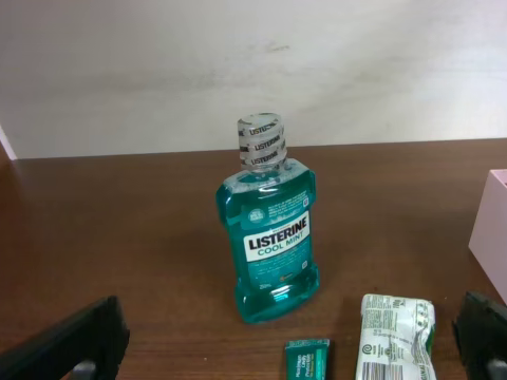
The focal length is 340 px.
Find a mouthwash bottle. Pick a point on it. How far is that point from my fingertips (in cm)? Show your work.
Where the fingertips would meet: at (290, 312), depth ≈ 9.5 cm
Mouthwash bottle: at (265, 196), depth ≈ 23.8 cm
Ahead = object depth − fingertip depth = 23.8 − 9.5 = 14.3 cm
Right of the fingertips ≈ -1.8 cm
Down from the fingertips ≈ -2.9 cm
Straight-line distance = √(ahead² + right² + down²) = √(14.3² + (-1.8)² + (-2.9)²) = 14.7 cm
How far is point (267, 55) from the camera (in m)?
0.55
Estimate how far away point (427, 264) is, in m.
0.35
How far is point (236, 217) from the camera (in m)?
0.24
